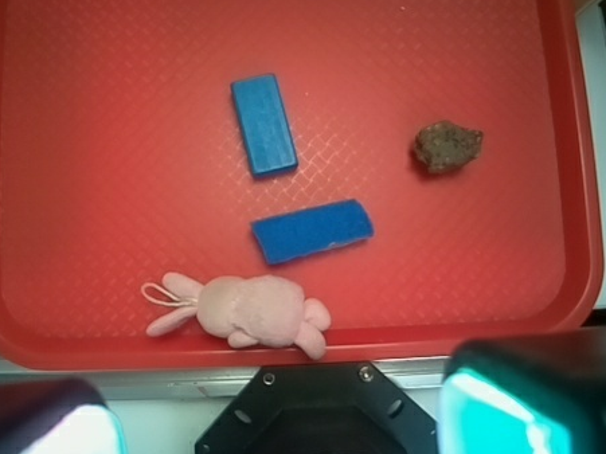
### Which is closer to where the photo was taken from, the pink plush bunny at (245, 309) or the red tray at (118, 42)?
Closer: the pink plush bunny

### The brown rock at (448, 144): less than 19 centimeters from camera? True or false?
false

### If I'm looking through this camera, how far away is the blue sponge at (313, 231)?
It's about 28 centimeters away.

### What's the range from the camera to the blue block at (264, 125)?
It's about 29 centimeters away.

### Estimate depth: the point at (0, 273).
Approximately 27 centimeters.

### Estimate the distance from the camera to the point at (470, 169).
30 centimeters.

